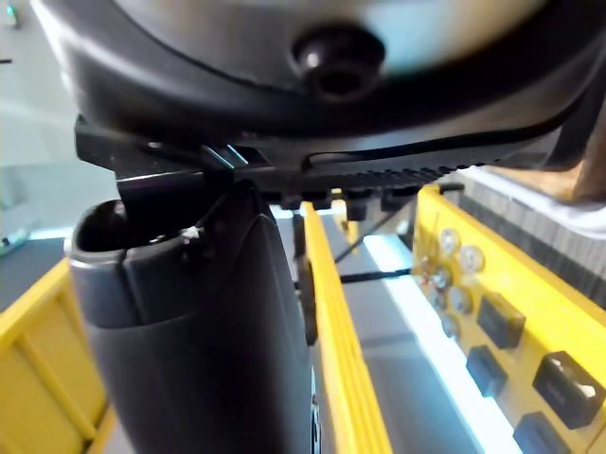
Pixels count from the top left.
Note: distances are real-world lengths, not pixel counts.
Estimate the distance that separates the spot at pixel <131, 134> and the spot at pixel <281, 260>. 0.05 meters
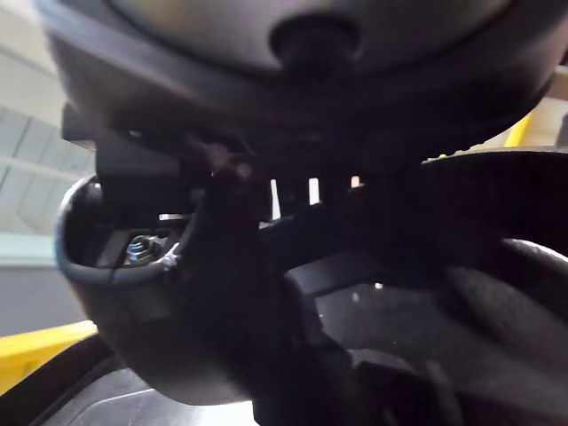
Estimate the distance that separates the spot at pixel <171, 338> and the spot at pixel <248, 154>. 0.05 meters
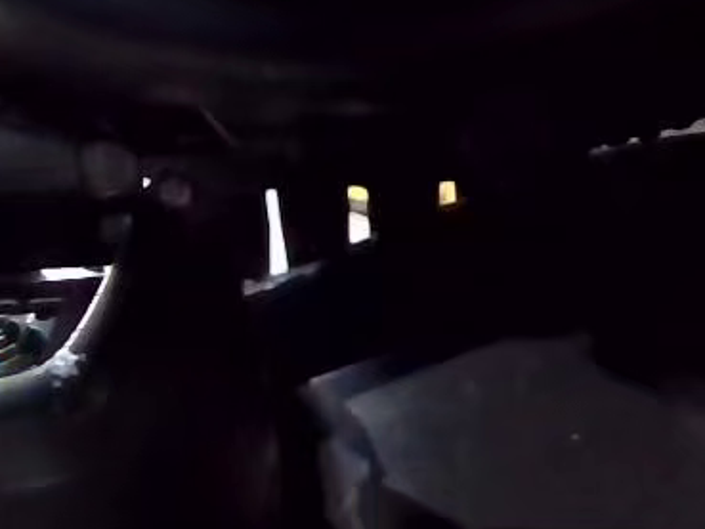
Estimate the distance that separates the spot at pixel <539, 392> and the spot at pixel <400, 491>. 0.03 meters
